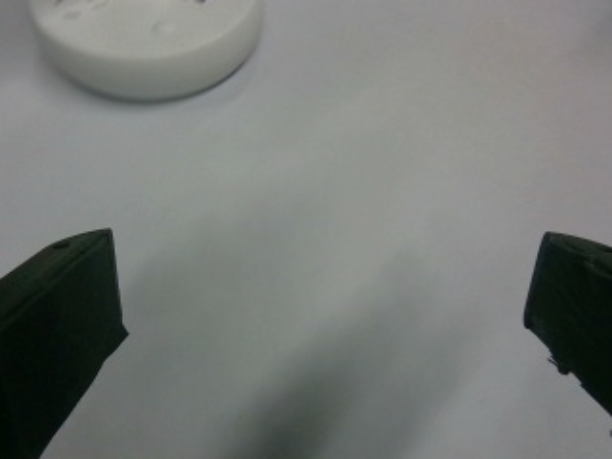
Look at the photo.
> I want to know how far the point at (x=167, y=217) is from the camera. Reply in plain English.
About 17.8 centimetres.
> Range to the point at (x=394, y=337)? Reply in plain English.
It's 16.4 centimetres away.
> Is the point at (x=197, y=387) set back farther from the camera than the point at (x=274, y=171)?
Nope
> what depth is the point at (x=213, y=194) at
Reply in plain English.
18.6 centimetres.
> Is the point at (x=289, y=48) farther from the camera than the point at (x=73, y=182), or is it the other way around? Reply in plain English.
That would be the point at (x=289, y=48).
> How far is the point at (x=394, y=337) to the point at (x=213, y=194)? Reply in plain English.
Around 9.9 centimetres, point to point.
